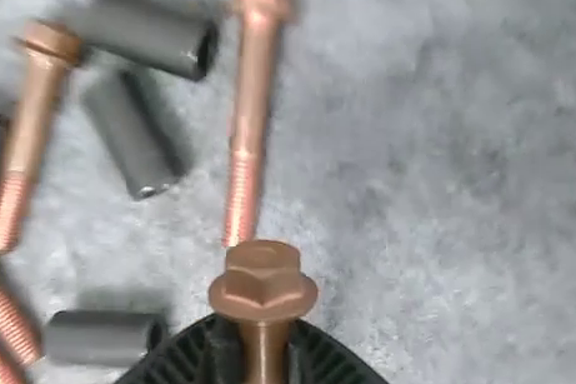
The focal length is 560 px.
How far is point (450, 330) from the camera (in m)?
0.17
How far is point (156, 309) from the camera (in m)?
0.19
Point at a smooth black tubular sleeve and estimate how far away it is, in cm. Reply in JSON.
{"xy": [126, 24], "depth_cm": 15.6}
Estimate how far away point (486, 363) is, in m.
0.17
